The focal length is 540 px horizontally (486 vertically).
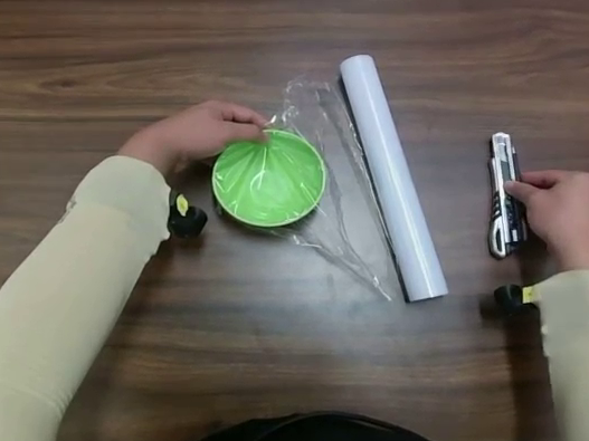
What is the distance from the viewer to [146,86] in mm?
622

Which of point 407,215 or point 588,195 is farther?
point 407,215

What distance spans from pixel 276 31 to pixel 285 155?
0.200 meters

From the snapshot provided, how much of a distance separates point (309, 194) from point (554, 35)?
0.395m

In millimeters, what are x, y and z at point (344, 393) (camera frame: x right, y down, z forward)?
(49, 184, 550)

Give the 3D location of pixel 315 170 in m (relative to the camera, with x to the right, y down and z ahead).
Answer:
(0.021, -0.057, 0.545)

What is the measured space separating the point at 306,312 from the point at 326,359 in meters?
0.054

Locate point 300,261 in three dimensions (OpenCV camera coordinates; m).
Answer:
(0.007, 0.046, 0.582)

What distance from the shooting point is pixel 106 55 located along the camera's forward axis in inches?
25.02

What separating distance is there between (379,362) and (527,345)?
0.149 meters

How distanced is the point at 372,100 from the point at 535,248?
25.0 centimetres

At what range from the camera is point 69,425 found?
21.89 inches

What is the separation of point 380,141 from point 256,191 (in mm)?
149

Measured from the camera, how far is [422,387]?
54.9 cm

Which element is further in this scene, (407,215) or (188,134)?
(407,215)

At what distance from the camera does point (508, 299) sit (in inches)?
19.77

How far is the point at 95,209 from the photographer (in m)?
0.441

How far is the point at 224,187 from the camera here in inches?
21.33

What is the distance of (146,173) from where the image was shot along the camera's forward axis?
460 millimetres

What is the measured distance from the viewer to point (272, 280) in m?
0.578
